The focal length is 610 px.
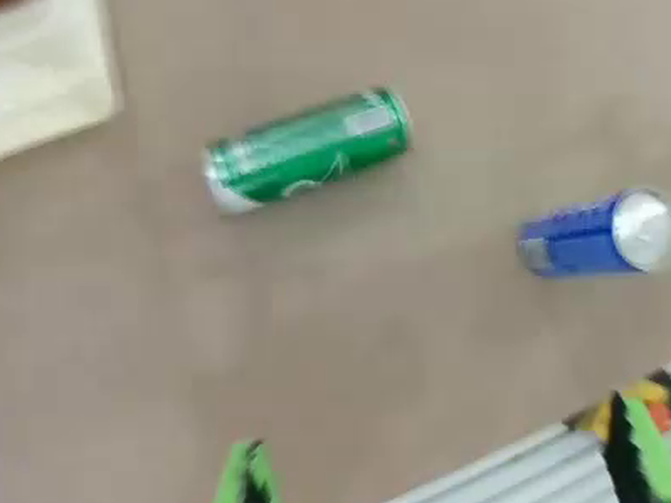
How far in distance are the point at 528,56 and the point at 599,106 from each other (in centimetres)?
7.6

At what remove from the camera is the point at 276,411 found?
16.43 inches

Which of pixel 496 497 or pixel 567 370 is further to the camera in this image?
pixel 496 497

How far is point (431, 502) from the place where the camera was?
1.857 feet

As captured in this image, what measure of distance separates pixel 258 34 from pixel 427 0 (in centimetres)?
13.9

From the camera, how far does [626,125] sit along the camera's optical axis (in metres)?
0.481

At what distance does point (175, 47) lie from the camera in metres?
0.424

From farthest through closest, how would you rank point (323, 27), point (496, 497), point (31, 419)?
point (496, 497)
point (323, 27)
point (31, 419)

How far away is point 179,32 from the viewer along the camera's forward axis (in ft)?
1.394

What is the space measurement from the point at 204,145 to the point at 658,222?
30.7 cm

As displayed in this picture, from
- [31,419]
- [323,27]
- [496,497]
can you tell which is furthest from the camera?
[496,497]

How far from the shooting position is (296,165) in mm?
381

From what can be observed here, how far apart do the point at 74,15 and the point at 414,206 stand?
0.296m

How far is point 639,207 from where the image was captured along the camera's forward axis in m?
0.331

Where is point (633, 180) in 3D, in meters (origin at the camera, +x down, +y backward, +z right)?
(-0.062, -0.478, 0.254)

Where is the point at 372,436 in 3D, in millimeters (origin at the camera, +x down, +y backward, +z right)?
(134, -426, 25)

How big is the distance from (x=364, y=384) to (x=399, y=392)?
0.089 ft

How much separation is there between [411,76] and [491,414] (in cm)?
26.6

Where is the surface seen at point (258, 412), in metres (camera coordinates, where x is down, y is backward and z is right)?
(0.112, -0.415, -0.056)

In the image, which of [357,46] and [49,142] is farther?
[357,46]

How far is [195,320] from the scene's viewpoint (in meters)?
0.413

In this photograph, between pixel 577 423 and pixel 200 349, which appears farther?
pixel 577 423

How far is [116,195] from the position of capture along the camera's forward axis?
16.15 inches
